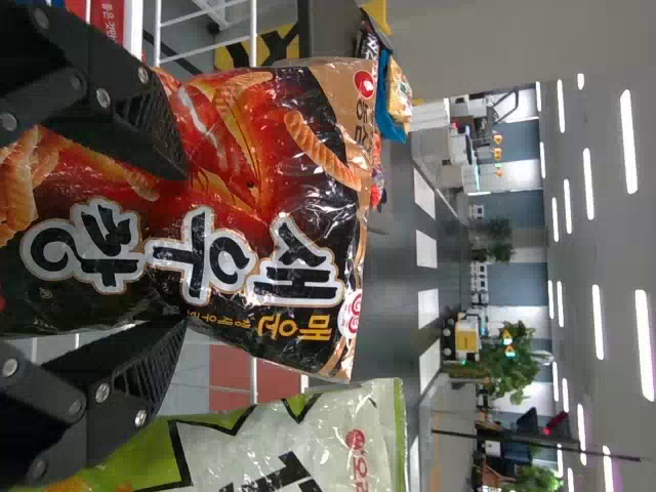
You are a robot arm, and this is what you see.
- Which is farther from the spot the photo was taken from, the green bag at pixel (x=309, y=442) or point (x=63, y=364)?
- The green bag at pixel (x=309, y=442).
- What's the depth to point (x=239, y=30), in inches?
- 72.1 in.
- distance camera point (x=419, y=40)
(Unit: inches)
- 64.3 in.
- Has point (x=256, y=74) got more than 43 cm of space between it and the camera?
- Nope.
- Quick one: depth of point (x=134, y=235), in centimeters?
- 16.8 cm.
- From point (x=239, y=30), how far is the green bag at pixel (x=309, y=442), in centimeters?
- 200.1 cm.
